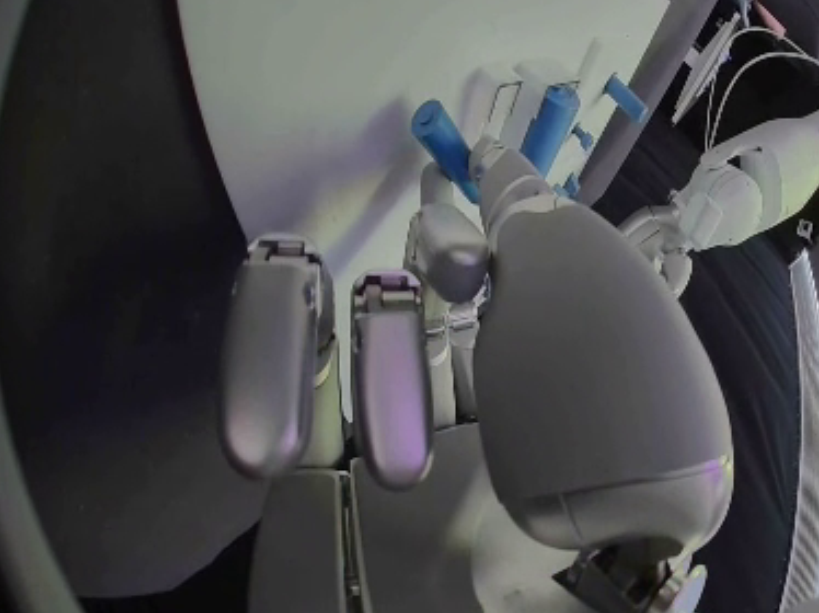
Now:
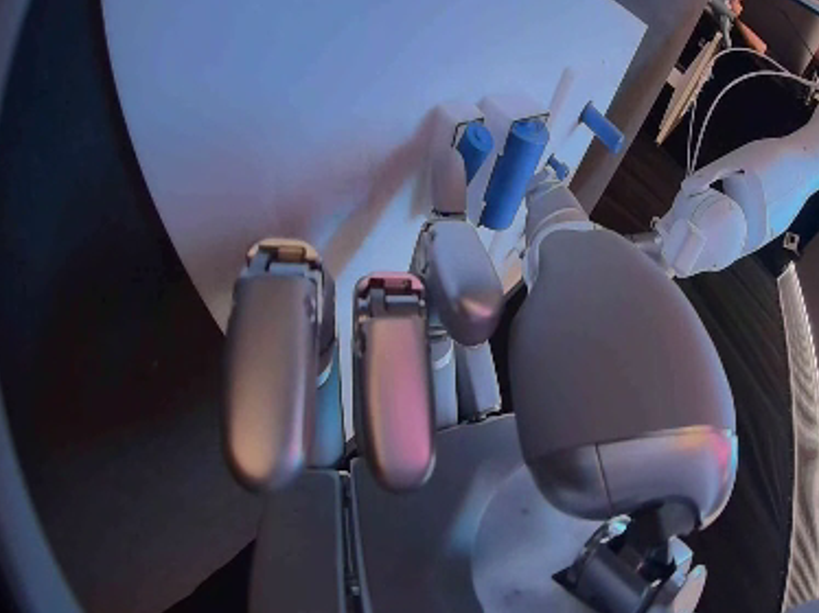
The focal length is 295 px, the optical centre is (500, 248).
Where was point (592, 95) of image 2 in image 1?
[616, 67]
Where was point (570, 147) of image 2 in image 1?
[594, 117]
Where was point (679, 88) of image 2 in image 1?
[696, 68]
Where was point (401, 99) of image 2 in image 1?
[448, 58]
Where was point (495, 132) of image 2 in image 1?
[531, 96]
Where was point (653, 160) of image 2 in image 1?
[668, 141]
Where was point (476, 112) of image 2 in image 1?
[514, 76]
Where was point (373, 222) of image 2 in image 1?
[414, 178]
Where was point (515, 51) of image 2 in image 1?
[550, 19]
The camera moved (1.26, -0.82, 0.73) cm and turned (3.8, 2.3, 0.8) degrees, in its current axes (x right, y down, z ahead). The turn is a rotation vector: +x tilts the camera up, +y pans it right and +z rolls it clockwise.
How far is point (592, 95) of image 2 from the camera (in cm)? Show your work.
In image 1: (616, 67)
Lens distortion: too large to triangulate
Estimated depth ≈ 25.7 cm
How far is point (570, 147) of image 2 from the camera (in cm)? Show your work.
In image 1: (594, 117)
Lens distortion: too large to triangulate
Estimated depth ≈ 29.0 cm
